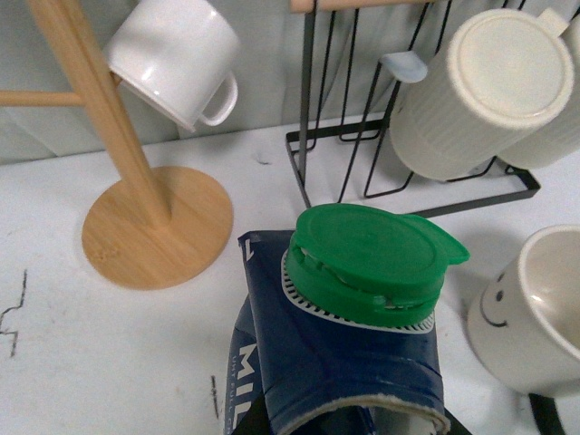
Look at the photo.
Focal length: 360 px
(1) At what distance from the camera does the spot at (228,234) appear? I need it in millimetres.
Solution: About 308 millimetres
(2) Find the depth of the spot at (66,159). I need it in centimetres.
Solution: About 36.5 centimetres
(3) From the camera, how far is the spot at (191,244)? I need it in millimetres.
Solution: About 298 millimetres
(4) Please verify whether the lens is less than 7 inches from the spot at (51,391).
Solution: No
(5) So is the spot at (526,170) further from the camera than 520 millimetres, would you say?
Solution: No
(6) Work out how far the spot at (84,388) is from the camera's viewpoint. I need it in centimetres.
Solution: About 24.4 centimetres
